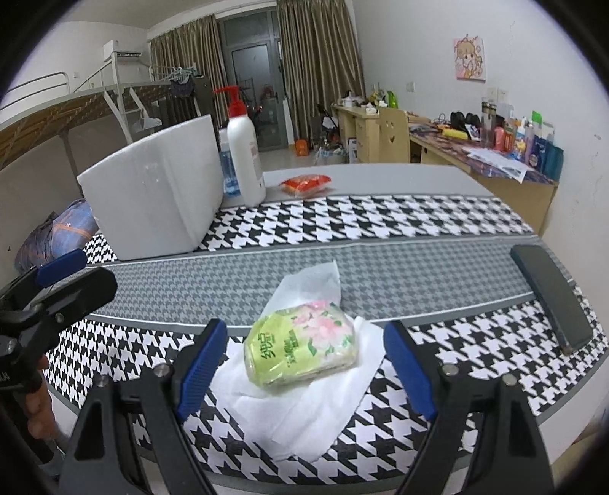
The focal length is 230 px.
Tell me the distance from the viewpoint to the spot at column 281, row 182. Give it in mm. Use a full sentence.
The depth of the spot at column 281, row 182 is 393 millimetres.
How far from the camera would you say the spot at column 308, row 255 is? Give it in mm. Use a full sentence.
Looking through the camera, the spot at column 308, row 255 is about 256 millimetres away.
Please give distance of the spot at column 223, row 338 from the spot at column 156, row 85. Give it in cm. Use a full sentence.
Between the spot at column 223, row 338 and the spot at column 156, row 85, the distance is 295.9 centimetres.
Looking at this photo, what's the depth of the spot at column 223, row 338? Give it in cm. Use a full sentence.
Looking through the camera, the spot at column 223, row 338 is about 10.9 centimetres away.
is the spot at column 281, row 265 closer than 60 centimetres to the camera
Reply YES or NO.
YES
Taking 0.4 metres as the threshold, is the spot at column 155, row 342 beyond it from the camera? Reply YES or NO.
NO
